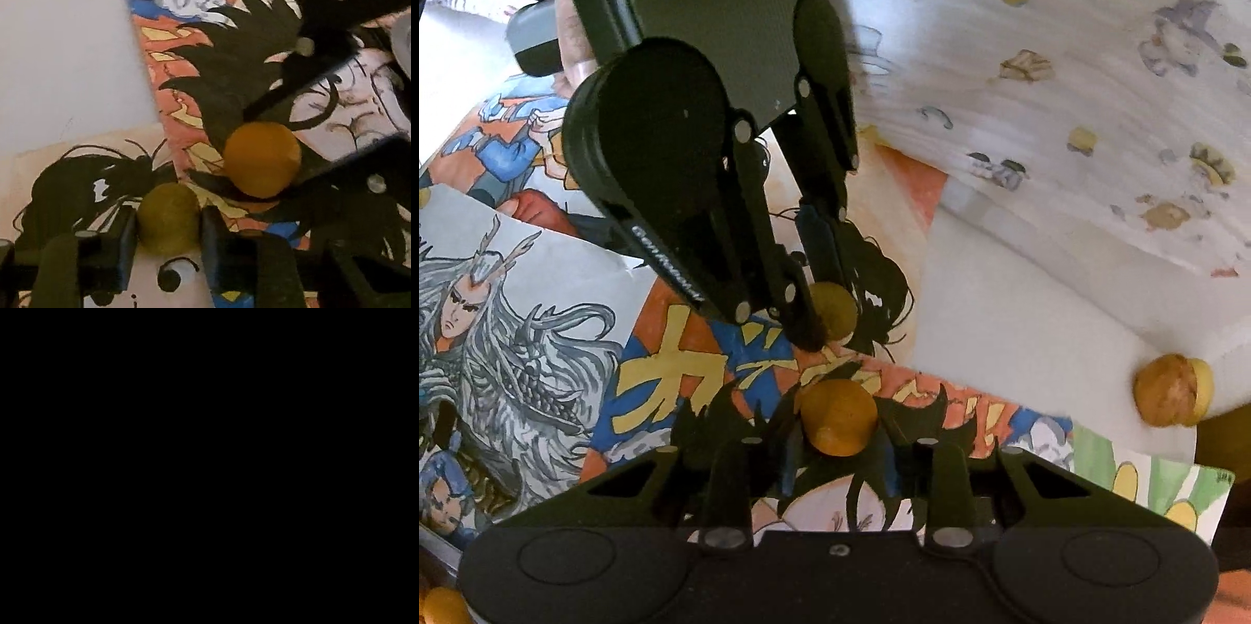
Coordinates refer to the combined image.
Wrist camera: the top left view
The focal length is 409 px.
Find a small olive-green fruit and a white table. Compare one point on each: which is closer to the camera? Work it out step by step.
Small olive-green fruit: pixel (167, 216), depth ≈ 15.1 cm
White table: pixel (33, 24), depth ≈ 23.4 cm
Depths: 15.1 < 23.4
Closer to the camera: small olive-green fruit
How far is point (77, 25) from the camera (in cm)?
23.3
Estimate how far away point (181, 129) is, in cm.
19.4
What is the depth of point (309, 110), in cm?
20.3
